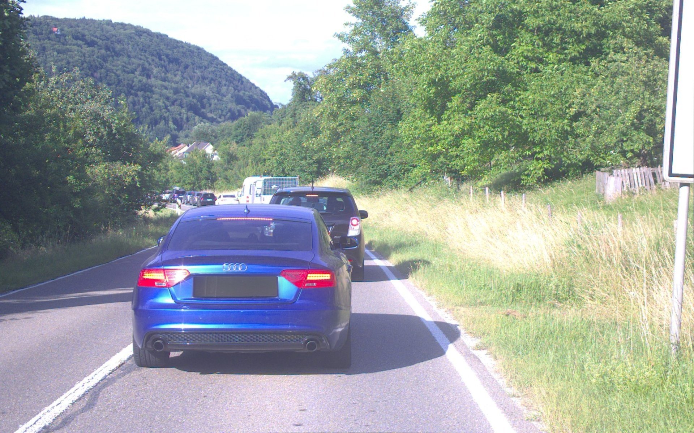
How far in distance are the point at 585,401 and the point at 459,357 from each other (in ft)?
10.5

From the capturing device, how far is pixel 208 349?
9.51m

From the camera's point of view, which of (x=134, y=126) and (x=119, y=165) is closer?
(x=119, y=165)

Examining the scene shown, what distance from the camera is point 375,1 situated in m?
78.8

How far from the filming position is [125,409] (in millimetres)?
8882

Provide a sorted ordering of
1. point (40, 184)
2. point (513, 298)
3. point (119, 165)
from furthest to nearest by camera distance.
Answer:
point (119, 165) → point (40, 184) → point (513, 298)

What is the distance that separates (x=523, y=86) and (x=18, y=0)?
90.3 feet

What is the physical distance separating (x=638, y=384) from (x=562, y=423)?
117cm

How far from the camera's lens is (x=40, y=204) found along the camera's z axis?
81.0 feet

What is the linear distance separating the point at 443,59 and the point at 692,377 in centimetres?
3797

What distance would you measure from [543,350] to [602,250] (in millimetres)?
6922

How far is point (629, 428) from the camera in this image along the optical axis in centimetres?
736

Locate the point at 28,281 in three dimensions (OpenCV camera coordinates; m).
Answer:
(-4.98, 1.09, 19.49)

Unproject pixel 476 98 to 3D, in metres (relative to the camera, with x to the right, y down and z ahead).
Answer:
(5.08, -4.37, 47.82)

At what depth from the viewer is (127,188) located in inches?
1696

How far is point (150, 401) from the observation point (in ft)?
29.4

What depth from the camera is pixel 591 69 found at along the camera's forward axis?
44.2 meters

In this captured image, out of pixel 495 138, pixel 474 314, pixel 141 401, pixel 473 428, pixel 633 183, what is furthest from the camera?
pixel 495 138

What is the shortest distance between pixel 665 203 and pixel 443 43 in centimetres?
1573

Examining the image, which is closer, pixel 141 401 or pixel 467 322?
pixel 141 401

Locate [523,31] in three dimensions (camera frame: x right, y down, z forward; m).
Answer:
(6.76, -6.80, 46.85)

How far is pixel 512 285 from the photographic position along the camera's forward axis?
56.9 ft

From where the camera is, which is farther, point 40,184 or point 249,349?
point 40,184
